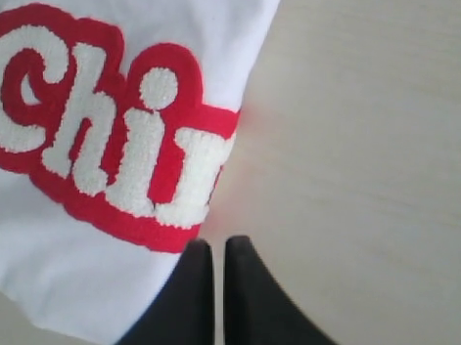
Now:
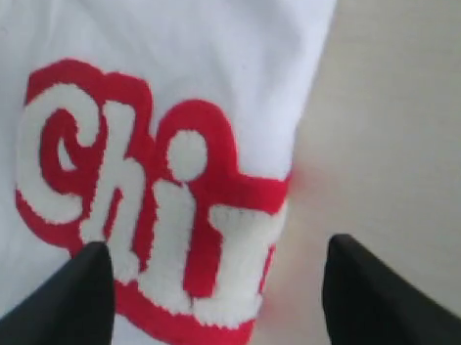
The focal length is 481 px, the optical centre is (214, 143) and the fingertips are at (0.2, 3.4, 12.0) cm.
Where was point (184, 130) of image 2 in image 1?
[156, 67]
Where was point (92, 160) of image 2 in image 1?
[59, 95]
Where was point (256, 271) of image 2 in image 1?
[209, 184]
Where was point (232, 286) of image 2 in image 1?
[189, 194]
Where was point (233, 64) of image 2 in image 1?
[204, 15]
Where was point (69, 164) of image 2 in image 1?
[33, 99]
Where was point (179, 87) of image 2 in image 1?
[152, 32]
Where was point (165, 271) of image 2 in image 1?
[132, 183]
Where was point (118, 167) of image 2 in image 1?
[88, 100]
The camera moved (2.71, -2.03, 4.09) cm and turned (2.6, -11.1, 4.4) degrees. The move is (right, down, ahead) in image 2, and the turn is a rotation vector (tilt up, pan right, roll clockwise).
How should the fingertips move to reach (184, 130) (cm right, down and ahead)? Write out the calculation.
Same point in image 1: (156, 67)
Lens distortion: small
With the camera's turn undone = (156, 67) rotated by (-2.6, 11.1, -4.4) degrees = (245, 91)
Shift in x = 245 - 184 = 61 px
Pixels from centre = 245 - 214 = 31 px
Depth = (focal length * move right - pixels from centre * move ahead) / shift = (481 * 2.71 - 31 * 4.09) / 61 = (1303.51 - 126.79) / 61 = 1176.72 / 61 = 19.3 cm
Right of the camera = (x - centre x) * depth / focal length = (184 - 214) * 19.3 / 481 = -1.2 cm
Down from the camera = (y - centre y) * depth / focal length = (130 - 143) * 19.3 / 481 = -0.5 cm
Offset = (right, down, depth) - fingertips = (-1.2, -0.5, 19.3) - (0.2, 3.4, 12.0) = (-1.4, -3.9, 7.3) cm
Would closing now pinch that exact spot? no
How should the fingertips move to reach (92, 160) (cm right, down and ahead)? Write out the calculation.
Same point in image 1: (59, 95)
Lens distortion: small
With the camera's turn undone = (59, 95) rotated by (-2.6, 11.1, -4.4) degrees = (155, 127)
Shift in x = 155 - 92 = 63 px
Pixels from centre = 155 - 214 = -59 px
Depth = (focal length * move right - pixels from centre * move ahead) / shift = (481 * 2.71 - (-59) * 4.09) / 63 = (1303.51 - (-241.31)) / 63 = 1544.82 / 63 = 24.5 cm
Right of the camera = (x - centre x) * depth / focal length = (92 - 214) * 24.5 / 481 = -6.2 cm
Down from the camera = (y - centre y) * depth / focal length = (160 - 143) * 24.5 / 481 = 0.9 cm
Offset = (right, down, depth) - fingertips = (-6.2, 0.9, 24.5) - (0.2, 3.4, 12.0) = (-6.4, -2.5, 12.5) cm
Would closing now pinch that exact spot? no
